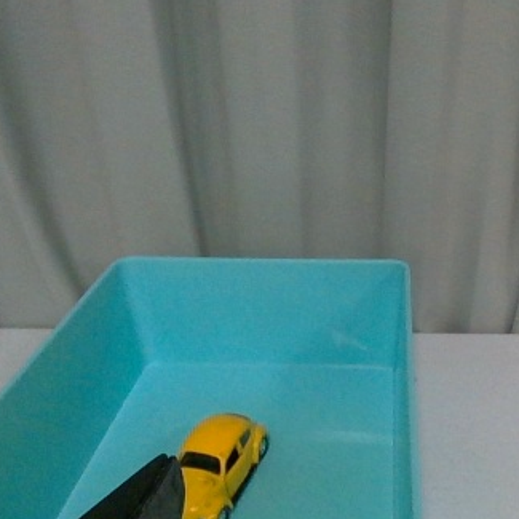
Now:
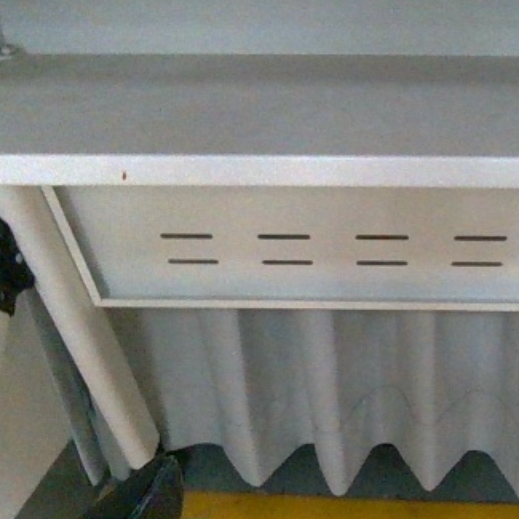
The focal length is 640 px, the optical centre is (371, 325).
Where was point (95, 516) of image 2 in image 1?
on the gripper
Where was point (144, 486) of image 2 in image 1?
on the gripper
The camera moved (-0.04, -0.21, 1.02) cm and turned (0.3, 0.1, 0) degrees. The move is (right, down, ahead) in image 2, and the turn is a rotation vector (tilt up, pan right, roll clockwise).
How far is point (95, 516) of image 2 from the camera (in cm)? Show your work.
Match in image 1: it moves with the camera, so can't triangulate
Estimated depth ≈ 8.2 cm
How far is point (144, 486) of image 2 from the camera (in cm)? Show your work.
Match in image 1: it moves with the camera, so can't triangulate
Estimated depth ≈ 8.8 cm
